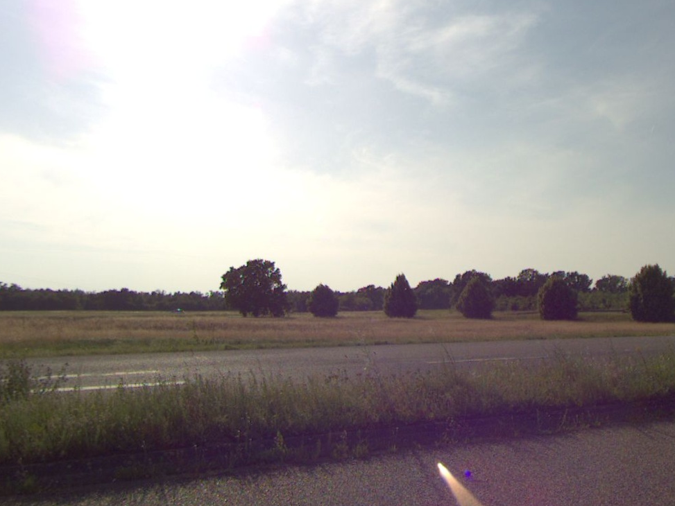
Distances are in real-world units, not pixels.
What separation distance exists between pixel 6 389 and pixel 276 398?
262cm

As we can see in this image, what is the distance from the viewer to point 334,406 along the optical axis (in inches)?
269

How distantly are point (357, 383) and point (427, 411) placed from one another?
1078mm

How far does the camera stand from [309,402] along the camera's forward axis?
6.62 m

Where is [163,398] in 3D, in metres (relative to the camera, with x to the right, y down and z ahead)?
(-1.55, 1.25, 6.08)

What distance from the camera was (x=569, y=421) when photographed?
7.39m

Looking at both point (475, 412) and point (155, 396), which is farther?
point (475, 412)

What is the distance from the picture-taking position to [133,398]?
6.04 metres

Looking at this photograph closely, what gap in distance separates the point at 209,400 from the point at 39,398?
1520 millimetres

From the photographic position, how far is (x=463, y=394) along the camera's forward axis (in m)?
7.52

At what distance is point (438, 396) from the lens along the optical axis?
24.2 ft

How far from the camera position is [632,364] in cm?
938

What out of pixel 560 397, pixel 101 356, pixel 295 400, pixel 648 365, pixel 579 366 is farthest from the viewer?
pixel 101 356

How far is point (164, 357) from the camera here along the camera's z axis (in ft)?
43.7

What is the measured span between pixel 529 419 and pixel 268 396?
112 inches

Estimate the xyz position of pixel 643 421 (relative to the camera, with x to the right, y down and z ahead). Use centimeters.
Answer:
(342, 181, 746)

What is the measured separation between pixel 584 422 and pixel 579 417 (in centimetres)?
23

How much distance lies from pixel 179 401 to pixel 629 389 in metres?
5.61

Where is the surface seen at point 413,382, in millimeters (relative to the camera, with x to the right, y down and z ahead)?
(868, 1422, 7742)

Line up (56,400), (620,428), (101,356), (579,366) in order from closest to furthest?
(56,400) → (620,428) → (579,366) → (101,356)

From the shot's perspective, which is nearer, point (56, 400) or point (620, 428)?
point (56, 400)

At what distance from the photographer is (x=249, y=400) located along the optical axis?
6.65m
